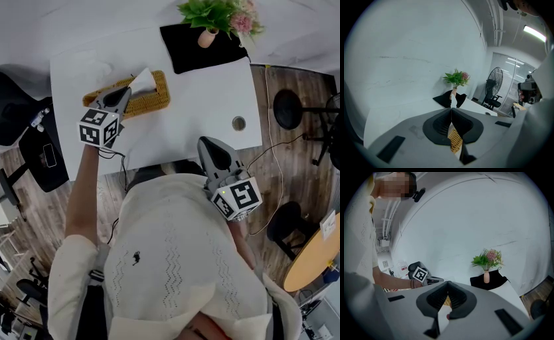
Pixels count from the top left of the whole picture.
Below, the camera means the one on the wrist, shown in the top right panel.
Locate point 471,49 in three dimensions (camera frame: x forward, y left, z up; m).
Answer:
(0.695, -0.362, 0.570)

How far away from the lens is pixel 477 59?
1.032m

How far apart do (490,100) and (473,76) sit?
107.3 cm

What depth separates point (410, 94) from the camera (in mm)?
292

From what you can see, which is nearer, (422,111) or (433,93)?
(422,111)

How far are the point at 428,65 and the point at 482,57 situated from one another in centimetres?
176.3

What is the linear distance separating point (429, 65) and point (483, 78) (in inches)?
90.49

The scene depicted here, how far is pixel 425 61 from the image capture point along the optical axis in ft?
0.991

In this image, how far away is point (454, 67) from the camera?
534mm

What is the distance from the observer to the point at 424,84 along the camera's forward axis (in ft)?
1.159

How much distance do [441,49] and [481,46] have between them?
4.473 feet

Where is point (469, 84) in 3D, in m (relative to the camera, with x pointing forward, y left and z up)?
(1.086, -0.441, -0.003)

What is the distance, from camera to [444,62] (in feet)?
1.373

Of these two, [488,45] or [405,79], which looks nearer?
[405,79]

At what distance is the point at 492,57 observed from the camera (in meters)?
1.665

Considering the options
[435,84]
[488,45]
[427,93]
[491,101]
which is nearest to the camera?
[427,93]

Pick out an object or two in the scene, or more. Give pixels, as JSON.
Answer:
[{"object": "box", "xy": [455, 141]}, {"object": "tissue", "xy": [453, 100]}]
